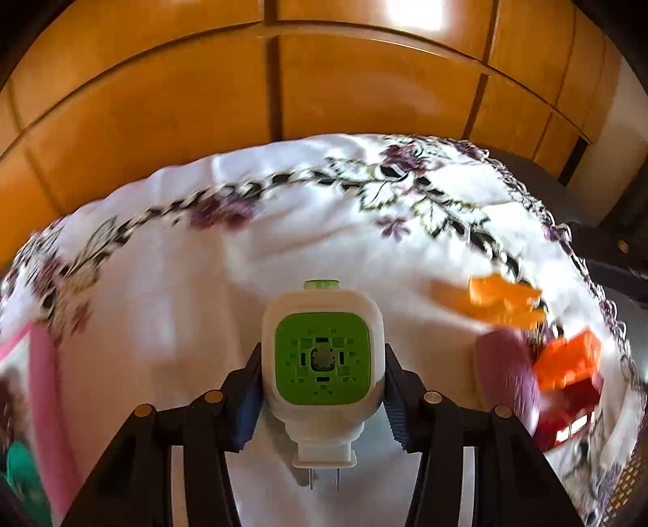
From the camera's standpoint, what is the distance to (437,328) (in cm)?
14.4

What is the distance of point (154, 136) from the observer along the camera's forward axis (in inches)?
9.08

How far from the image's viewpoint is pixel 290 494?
0.283 feet

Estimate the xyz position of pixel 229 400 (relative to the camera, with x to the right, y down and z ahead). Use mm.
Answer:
(-31, 39, 73)

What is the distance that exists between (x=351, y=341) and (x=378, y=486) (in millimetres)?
82

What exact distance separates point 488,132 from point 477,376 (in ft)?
1.80

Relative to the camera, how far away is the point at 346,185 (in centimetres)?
21.7

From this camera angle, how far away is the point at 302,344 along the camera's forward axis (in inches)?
3.45

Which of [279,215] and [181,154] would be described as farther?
[181,154]

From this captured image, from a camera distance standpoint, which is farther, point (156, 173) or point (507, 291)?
point (156, 173)

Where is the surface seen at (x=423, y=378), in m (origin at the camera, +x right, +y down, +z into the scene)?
(0.057, 0.054, 0.126)

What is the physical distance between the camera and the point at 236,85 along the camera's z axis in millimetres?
226

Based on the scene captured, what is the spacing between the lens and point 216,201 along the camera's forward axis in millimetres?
196

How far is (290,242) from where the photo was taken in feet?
0.57

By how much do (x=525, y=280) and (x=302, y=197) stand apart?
0.22 metres

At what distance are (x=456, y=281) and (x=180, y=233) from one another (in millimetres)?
217

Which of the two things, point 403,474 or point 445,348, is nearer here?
point 403,474

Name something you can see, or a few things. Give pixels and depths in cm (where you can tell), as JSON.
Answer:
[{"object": "white embroidered cloth", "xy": [243, 284], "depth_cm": 15.1}, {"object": "orange brick", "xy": [567, 361]}, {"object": "blurred orange block", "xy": [506, 300], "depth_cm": 13.1}]
